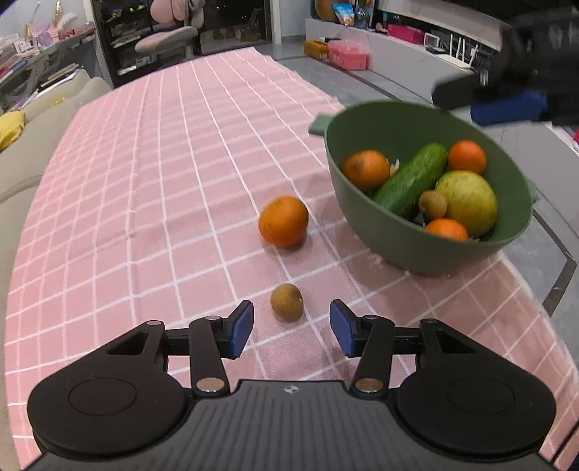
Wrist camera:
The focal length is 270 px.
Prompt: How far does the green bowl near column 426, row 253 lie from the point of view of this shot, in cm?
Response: 16.4 centimeters.

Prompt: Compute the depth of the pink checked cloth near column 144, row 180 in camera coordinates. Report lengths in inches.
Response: 12.1 inches.

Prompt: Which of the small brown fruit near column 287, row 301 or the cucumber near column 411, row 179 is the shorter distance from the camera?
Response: The small brown fruit.

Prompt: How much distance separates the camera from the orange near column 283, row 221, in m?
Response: 0.213 meters.

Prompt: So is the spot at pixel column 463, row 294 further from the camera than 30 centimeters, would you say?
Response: Nope.

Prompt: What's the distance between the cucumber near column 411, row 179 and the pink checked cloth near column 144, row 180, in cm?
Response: 31.0 centimeters.

